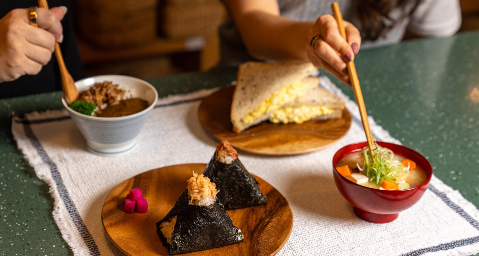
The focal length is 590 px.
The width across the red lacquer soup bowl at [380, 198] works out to 10cm.
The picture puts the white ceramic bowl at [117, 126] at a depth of 77cm.
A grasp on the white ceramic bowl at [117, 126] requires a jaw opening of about 12cm.
